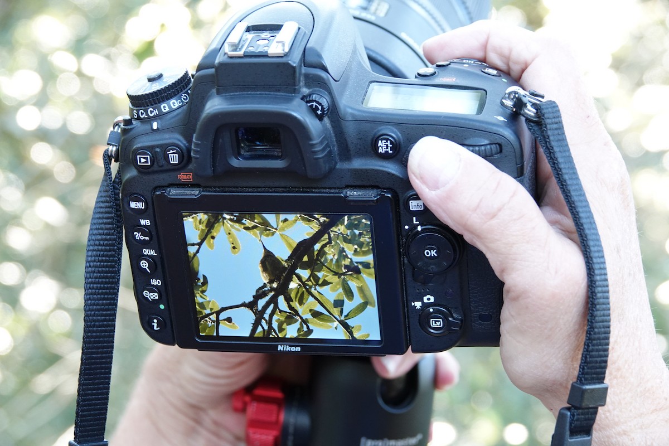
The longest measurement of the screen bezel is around 8.2 cm.
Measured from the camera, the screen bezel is 36.2 cm away.
